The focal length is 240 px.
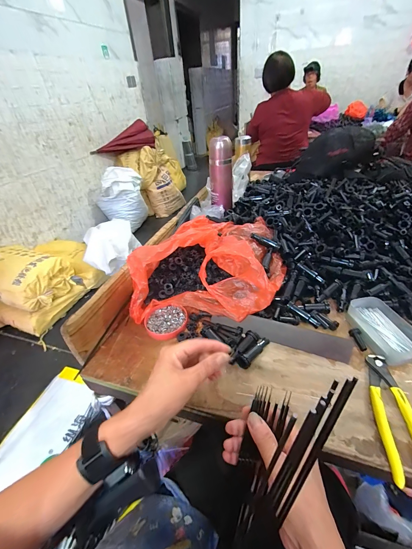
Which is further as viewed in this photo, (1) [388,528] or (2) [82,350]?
(1) [388,528]

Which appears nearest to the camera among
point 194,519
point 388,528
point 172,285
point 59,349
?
point 194,519

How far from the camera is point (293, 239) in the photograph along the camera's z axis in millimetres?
562

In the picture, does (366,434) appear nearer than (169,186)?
Yes

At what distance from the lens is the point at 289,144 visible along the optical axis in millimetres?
1788

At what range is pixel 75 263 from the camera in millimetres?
1837

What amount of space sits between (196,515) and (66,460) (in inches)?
8.41

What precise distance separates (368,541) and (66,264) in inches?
73.64

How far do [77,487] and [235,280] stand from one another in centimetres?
35.8

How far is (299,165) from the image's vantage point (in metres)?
0.761

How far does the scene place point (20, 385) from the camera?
1.270 m

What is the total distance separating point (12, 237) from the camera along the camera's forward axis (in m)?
1.833

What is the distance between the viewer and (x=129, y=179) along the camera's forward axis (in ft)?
7.827

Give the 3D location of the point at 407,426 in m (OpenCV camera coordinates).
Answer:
(0.261, 0.197, 0.301)

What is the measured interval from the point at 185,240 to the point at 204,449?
0.385 metres

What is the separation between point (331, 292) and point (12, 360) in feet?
5.479

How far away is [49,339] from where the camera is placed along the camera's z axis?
1.465 m

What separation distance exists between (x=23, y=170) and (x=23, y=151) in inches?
5.45

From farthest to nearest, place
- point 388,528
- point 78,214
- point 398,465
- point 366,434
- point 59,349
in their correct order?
point 78,214 → point 59,349 → point 388,528 → point 366,434 → point 398,465

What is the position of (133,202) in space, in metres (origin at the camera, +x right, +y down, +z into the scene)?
(-0.721, -0.715, 2.496)

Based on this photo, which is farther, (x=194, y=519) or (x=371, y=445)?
(x=194, y=519)

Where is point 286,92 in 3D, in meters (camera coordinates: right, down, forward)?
(0.514, -1.158, 1.592)

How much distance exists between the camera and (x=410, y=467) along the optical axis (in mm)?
270
